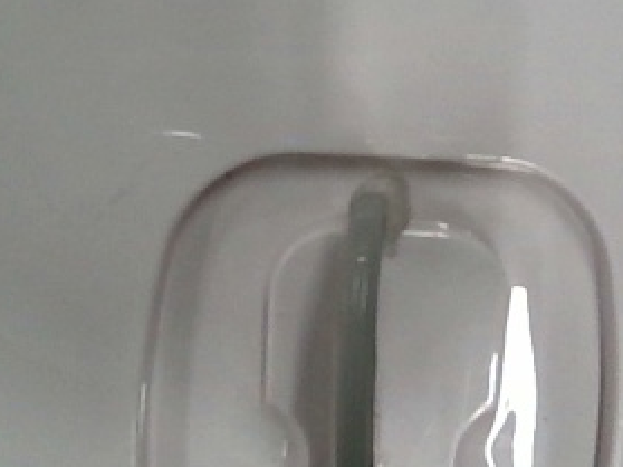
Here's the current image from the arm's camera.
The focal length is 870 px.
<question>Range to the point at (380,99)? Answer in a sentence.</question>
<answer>The image puts the point at (380,99) at a depth of 6.5 inches.</answer>
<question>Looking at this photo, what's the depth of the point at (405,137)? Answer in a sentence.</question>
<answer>The z-distance from the camera to the point at (405,137) is 6.5 inches.</answer>
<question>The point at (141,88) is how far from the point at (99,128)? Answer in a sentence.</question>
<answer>Measured in 3D, the distance from the point at (99,128) to the point at (141,88) is 0.4 inches.</answer>
